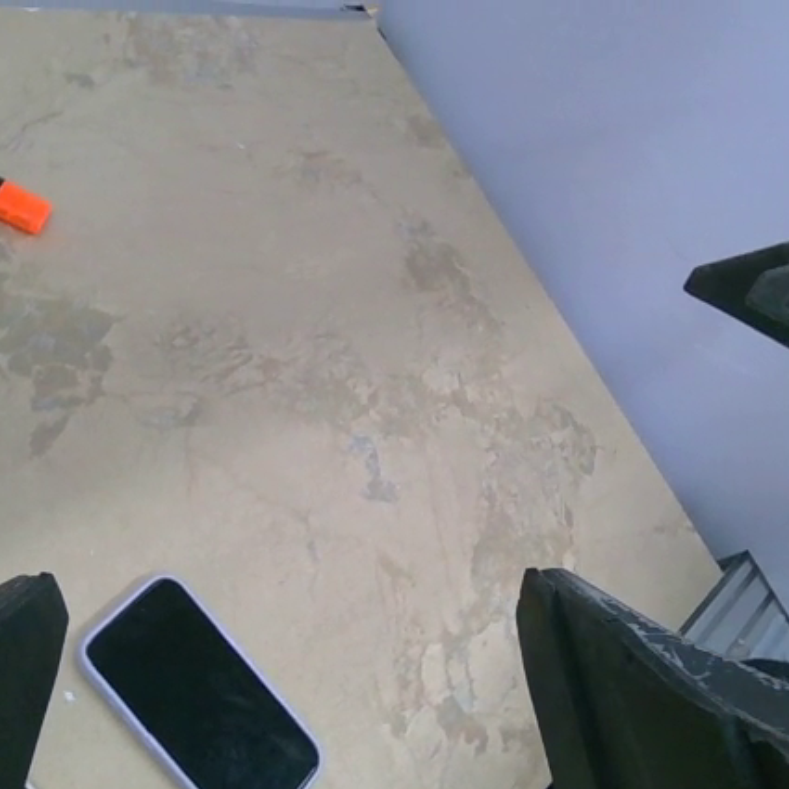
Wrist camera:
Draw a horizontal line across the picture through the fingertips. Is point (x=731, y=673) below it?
yes

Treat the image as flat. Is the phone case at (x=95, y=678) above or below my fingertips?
below

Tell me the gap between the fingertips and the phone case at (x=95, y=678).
31.3 centimeters

